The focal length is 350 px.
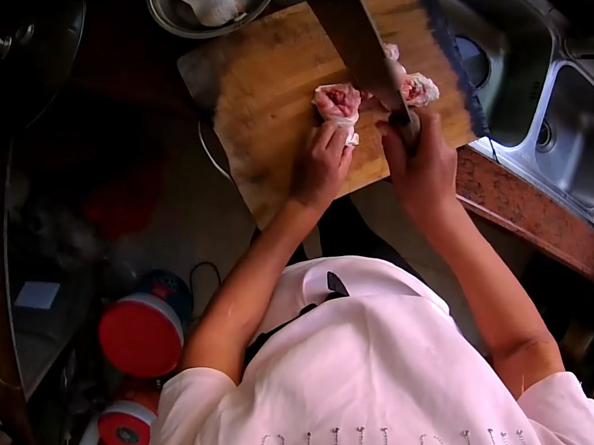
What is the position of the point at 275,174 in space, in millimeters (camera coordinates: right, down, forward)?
(-33, -74, 533)

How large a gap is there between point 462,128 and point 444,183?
285 mm

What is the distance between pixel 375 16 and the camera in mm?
465

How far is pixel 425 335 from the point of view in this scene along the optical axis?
26.5cm

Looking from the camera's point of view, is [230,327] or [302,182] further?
[302,182]

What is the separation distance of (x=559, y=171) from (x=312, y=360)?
0.932 meters

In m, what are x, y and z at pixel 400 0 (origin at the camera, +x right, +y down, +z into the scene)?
(0.160, -0.367, 0.459)

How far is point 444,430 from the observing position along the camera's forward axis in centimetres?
18.1

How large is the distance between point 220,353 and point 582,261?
0.859 m

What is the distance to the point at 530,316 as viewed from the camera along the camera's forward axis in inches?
12.48

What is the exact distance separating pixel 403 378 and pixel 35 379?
3.968 feet

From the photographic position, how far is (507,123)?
2.392ft

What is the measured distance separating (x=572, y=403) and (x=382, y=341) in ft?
0.638

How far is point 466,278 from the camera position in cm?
34.9

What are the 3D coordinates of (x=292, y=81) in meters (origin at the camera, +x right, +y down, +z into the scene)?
(-0.007, -0.217, 0.499)

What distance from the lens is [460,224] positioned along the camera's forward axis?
33.8cm

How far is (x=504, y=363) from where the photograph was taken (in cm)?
33.2

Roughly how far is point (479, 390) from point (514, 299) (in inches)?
6.73

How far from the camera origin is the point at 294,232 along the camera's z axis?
0.453 meters
